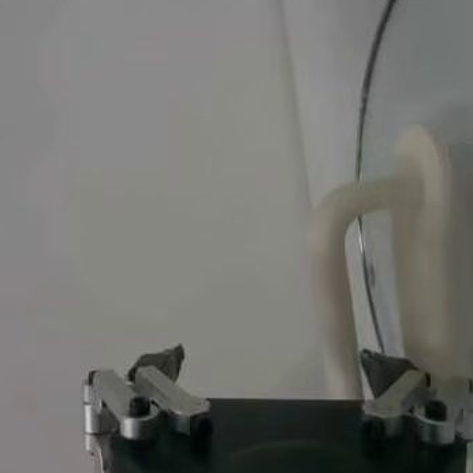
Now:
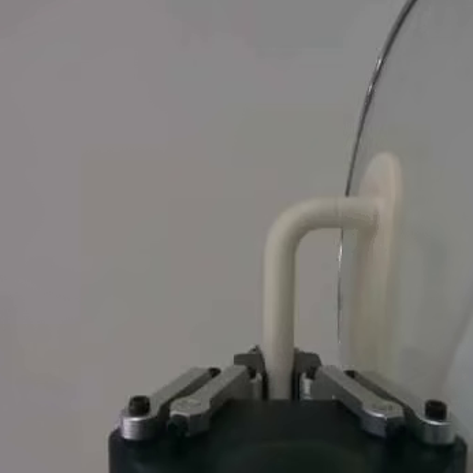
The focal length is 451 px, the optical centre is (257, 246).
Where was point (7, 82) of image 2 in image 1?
out of view
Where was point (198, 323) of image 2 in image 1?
[19, 372]
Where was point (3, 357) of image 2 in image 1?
out of view
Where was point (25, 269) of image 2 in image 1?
out of view
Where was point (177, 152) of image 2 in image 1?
out of view
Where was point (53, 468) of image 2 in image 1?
out of view
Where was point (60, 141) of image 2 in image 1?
out of view
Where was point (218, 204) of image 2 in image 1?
out of view
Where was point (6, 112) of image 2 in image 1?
out of view
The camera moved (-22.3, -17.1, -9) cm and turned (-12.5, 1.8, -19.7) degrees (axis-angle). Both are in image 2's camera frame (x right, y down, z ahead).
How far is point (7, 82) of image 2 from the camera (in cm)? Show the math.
Same point in image 1: out of view, so can't triangulate
Depth ~ 46.5 cm
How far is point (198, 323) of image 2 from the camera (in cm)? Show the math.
Same point in image 1: (19, 372)
Lens distortion: small
Corrected for the turn = (19, 372) rotated by (12.5, -1.8, 19.7) degrees = (-7, 185)
Parallax in x = -7 - 198 = -205 px
Pixels from centre = -7 - 257 = -264 px
Depth = (focal length * move right - pixels from centre * move ahead) / parallax = (451 * (-22.3) - (-264) * (-9)) / (-205) = (-10057.3 - 2376) / (-205) = -12433.3 / (-205) = 60.7 cm
